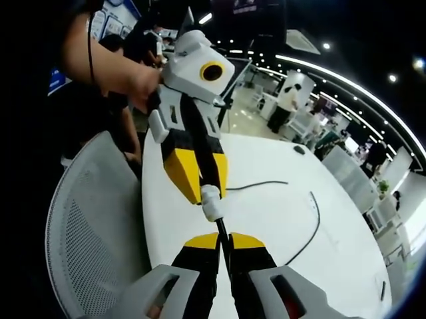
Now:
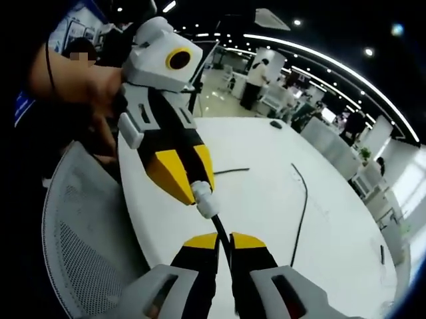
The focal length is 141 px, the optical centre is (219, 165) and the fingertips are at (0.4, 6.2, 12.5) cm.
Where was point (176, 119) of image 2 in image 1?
[202, 126]
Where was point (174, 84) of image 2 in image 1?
[206, 94]
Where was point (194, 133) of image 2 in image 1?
[216, 141]
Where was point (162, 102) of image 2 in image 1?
[192, 108]
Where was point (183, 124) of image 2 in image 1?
[207, 131]
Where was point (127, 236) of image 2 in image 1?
[136, 235]
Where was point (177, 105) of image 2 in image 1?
[206, 114]
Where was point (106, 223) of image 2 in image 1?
[119, 215]
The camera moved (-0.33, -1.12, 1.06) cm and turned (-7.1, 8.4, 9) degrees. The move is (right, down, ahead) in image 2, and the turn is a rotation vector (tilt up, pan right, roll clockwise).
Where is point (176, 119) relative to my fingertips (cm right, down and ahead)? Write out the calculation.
Match in image 1: (202, 126)
Lens distortion: small
Corrected for the turn = (202, 126) rotated by (7.1, -8.4, -9) degrees = (171, 110)
Disparity in y = 110 - 119 = -9 px, too small to triangulate
Estimated depth ≈ 13.1 cm
Right of the camera ≈ -4.2 cm
Down from the camera ≈ -4.5 cm
Offset = (right, down, depth) - fingertips = (-4.2, -4.5, 13.1) - (0.4, 6.2, 12.5) = (-4.6, -10.7, 0.6) cm
Between the fingers? no
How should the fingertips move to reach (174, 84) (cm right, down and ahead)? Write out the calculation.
Match in image 1: (206, 94)
Lens distortion: too large to triangulate
Estimated depth ≈ 14.1 cm
Right of the camera ≈ -5.3 cm
Down from the camera ≈ -9.6 cm
Offset = (right, down, depth) - fingertips = (-5.3, -9.6, 14.1) - (0.4, 6.2, 12.5) = (-5.7, -15.8, 1.6) cm
Between the fingers? no
